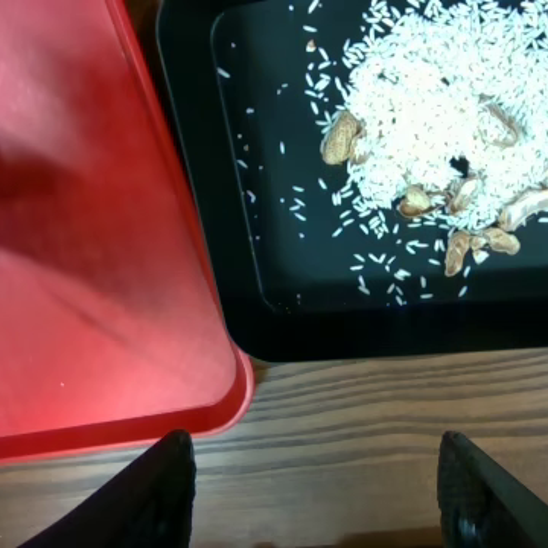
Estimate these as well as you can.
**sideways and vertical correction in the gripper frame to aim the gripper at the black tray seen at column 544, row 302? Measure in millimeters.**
122 right, 53 down

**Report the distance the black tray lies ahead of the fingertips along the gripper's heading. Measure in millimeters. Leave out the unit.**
163

